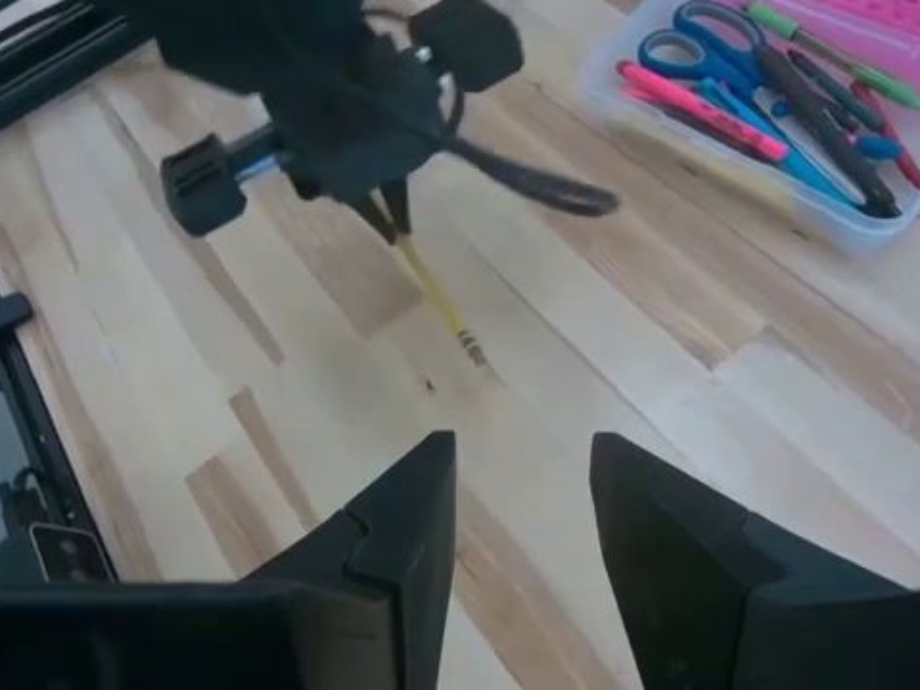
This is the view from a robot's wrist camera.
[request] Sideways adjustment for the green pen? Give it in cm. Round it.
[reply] 25 centimeters right
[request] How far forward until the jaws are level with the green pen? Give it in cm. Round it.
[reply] 32 centimeters
